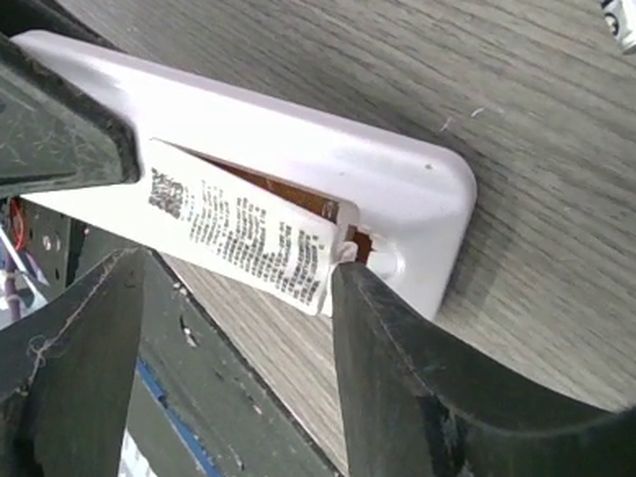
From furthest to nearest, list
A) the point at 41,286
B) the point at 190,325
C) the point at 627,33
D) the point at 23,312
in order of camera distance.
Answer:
the point at 23,312, the point at 41,286, the point at 190,325, the point at 627,33

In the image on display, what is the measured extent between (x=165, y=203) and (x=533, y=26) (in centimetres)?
9.3

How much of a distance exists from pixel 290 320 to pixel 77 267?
17.3 cm

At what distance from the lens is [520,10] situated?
0.15 meters

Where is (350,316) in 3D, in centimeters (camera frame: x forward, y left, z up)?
(12.5, -0.5, -1.3)

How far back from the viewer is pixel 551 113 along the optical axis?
0.491ft

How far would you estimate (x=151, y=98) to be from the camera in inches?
6.64

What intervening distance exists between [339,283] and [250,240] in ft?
0.12

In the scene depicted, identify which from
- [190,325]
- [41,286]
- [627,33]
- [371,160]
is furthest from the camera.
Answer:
[41,286]

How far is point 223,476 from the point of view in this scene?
28.5cm

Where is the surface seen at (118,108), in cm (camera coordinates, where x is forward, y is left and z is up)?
(17.2, 5.0, 3.3)

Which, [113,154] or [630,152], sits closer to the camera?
[630,152]

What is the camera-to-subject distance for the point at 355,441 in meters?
0.12

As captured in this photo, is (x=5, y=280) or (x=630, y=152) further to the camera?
(x=5, y=280)

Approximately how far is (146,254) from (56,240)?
0.09 meters

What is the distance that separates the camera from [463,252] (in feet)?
0.57

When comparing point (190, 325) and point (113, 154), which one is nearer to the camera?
point (113, 154)

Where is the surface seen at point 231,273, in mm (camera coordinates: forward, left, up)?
(171, 21, -8)

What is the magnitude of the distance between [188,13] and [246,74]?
0.04m

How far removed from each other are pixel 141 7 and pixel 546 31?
0.18 m

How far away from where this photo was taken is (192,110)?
0.17 m

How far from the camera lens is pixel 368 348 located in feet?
0.35

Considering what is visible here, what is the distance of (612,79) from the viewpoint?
0.14 meters
